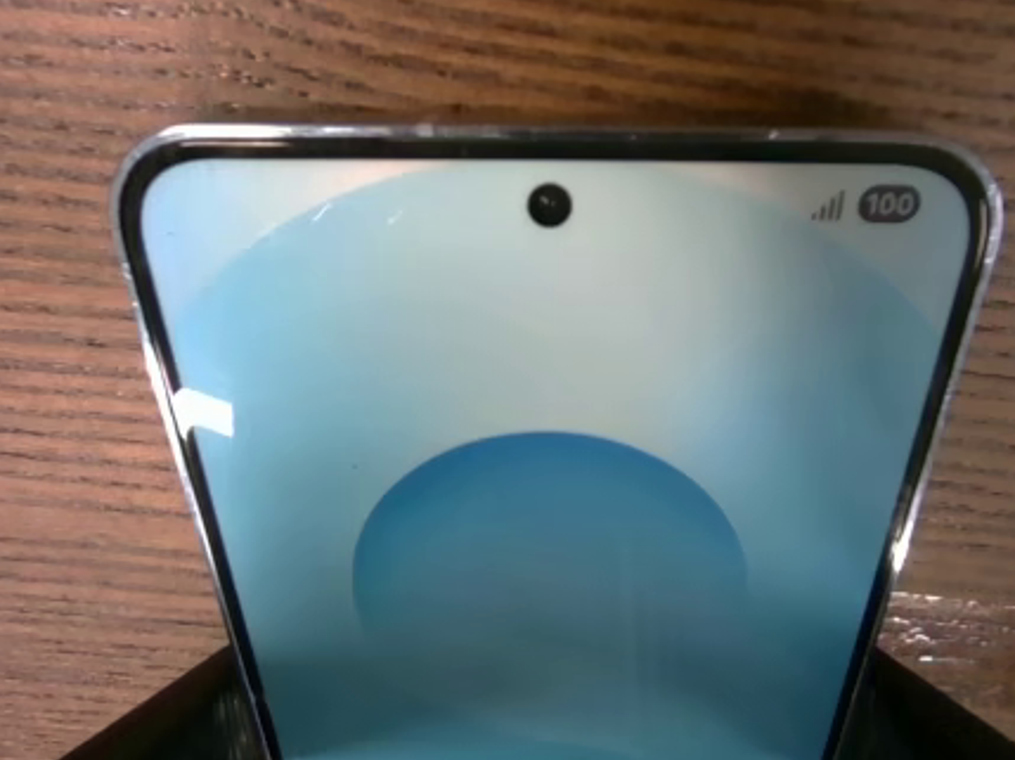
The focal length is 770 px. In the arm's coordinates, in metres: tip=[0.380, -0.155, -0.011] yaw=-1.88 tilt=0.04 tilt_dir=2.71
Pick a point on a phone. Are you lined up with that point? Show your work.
Phone: pixel (557, 358)
Going straight down, the gripper lands at: (547, 683)
Error right in the image ≈ 0.001 m
Error up in the image ≈ 0.049 m
Image right, in the arm's axes = (cos(yaw), sin(yaw)) = (cos(-1.88), sin(-1.88)) = (-0.304, -0.953)
Image up, in the arm's axes = (-sin(yaw), cos(yaw)) = (0.953, -0.304)
Move = error right × image right + error up × image up = 0.001 × (-0.304, -0.953) + 0.049 × (0.953, -0.304) = (0.046, -0.016) m
Goal = tip + move = (0.380, -0.155) + (0.046, -0.016) = (0.426, -0.171) m
Distance to move = √(0.046² + (-0.016)²) = 0.049 m
Lined up (within 0.02 m)? 0.049 ≥ 0.02, so no
